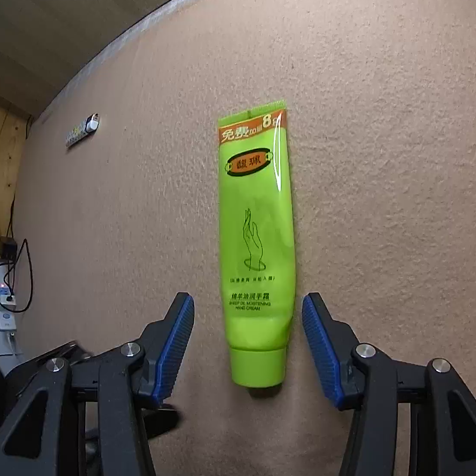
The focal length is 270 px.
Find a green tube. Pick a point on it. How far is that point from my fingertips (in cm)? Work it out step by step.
Where the fingertips would meet: at (249, 303), depth ~ 12.9 cm
Green tube: at (256, 216), depth ~ 13.1 cm
Forward = object depth - fingertip depth = 13.1 - 12.9 = 0.2 cm
Right of the fingertips ~ 0.4 cm
Down from the fingertips ~ -4.3 cm
Total distance = sqrt(forward**2 + right**2 + down**2) = sqrt(0.2**2 + 0.4**2 + (-4.3)**2) = 4.3 cm
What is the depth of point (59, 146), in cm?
32.9
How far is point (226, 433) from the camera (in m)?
0.141
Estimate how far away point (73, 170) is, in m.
0.279
